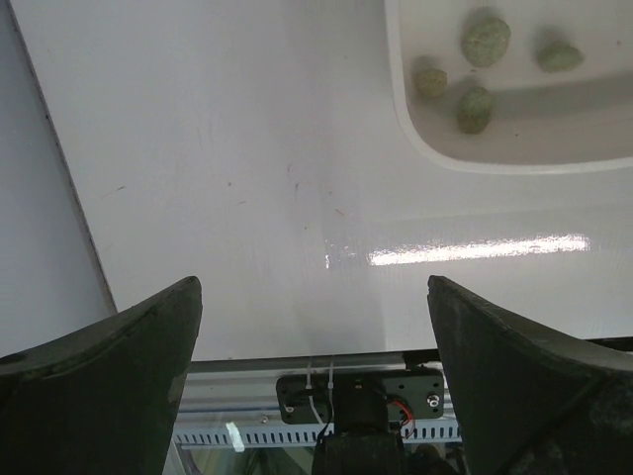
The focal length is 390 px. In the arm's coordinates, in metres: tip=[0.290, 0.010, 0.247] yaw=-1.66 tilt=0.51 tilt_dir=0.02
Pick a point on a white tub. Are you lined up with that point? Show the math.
White tub: at (564, 123)
Where the gripper would land: (332, 169)
Gap right in the image ≈ 0.202 m
Gap up in the image ≈ 0.043 m
Image right, in the arm's axes = (cos(yaw), sin(yaw)) = (cos(-1.66), sin(-1.66)) = (-0.089, -0.996)
Image up, in the arm's axes = (-sin(yaw), cos(yaw)) = (0.996, -0.089)
Move = gap right × image right + gap up × image up = 0.202 × (-0.089, -0.996) + 0.043 × (0.996, -0.089) = (0.025, -0.205) m
Target = tip + move = (0.290, 0.010) + (0.025, -0.205) = (0.315, -0.195) m
Distance to move = √(0.025² + (-0.205)²) = 0.207 m
Lined up (within 0.02 m)? 0.207 ≥ 0.02, so no
